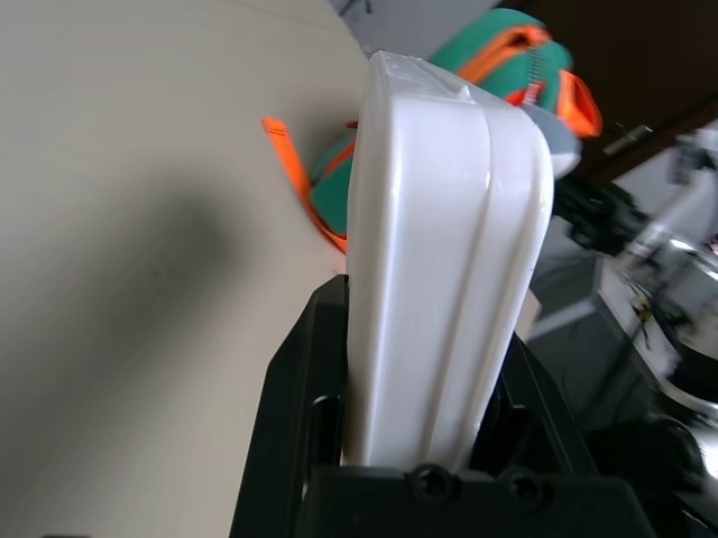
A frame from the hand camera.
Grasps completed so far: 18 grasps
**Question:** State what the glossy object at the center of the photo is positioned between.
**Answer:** The glossy white object is between the black gripper's jaws.

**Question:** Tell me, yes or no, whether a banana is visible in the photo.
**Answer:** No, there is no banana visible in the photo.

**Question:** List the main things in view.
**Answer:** Glossy white object, black gripper, green and orange item, pale tabletop, blurry equipment

**Question:** If I'm looking through this camera, how far away is the point at column 450, row 225, in mm?
**Answer:** About 68mm.

**Question:** Checking: how far is the spot at pixel column 341, row 211 from my camera right now, in mm?
**Answer:** Looks like 405mm.

**Question:** Report the depth value at the spot at pixel column 385, row 359. (in mm)
**Answer:** I'd estimate 78mm.

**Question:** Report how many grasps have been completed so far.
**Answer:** 18 grasps have been completed so far.

**Question:** The spot at pixel column 404, row 111: less than 50mm from camera?
**Answer:** no

